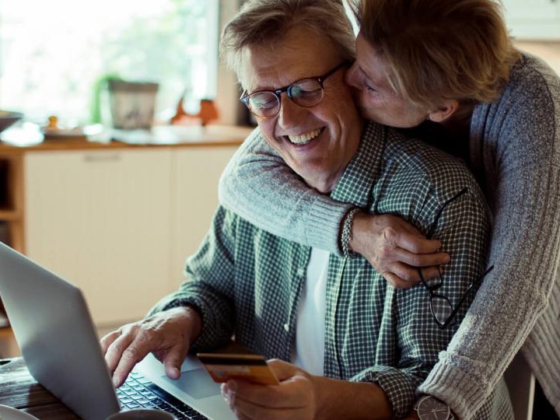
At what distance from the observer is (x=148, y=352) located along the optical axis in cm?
157

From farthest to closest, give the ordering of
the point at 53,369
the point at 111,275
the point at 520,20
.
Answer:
the point at 111,275, the point at 520,20, the point at 53,369

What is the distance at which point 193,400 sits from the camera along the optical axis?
1.43 metres

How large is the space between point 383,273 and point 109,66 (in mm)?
3264

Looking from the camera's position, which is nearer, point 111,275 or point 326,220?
point 326,220

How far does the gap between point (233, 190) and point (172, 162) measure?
224 cm

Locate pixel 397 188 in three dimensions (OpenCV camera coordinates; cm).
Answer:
(20, -4, 152)

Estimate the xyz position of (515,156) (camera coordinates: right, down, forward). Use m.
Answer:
(0.37, -0.08, 1.45)

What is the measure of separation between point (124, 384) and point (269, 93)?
0.53 meters

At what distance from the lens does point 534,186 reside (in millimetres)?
1405

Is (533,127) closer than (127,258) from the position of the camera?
Yes

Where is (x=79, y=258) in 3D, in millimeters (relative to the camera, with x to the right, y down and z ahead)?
(-829, 201, 3805)

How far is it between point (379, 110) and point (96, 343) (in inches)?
24.2

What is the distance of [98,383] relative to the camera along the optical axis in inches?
48.7

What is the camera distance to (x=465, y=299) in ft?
4.60

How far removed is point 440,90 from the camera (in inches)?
54.9

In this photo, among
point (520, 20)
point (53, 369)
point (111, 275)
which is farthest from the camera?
point (111, 275)

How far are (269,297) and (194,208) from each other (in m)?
2.37

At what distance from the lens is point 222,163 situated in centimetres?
406

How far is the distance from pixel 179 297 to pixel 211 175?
235cm

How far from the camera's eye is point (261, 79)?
1.52m

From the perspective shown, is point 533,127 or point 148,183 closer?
point 533,127

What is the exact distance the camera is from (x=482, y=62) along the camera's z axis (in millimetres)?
1388
